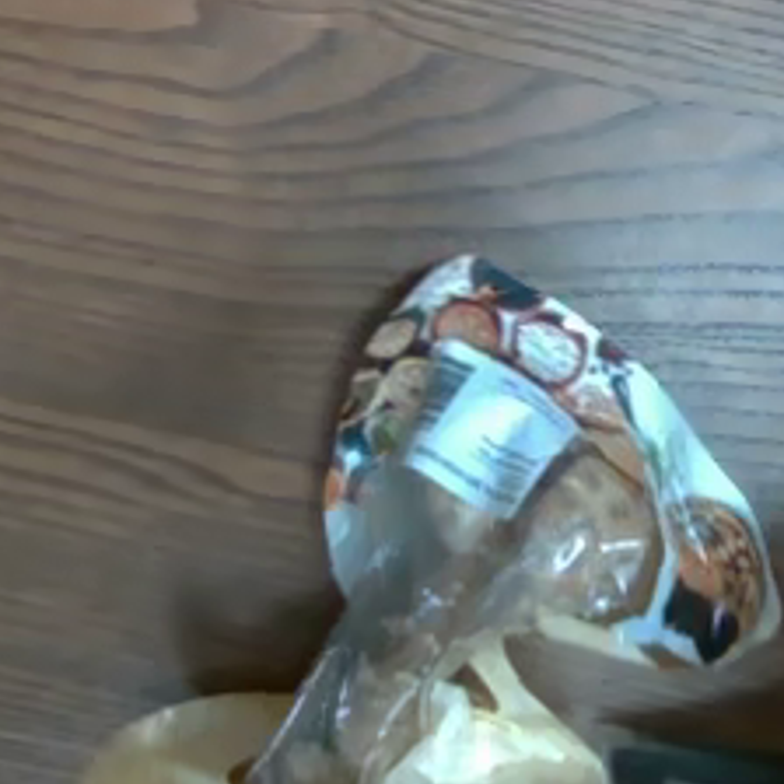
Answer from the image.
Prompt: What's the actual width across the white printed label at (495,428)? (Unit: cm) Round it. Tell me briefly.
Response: About 4 cm, judging by the image.

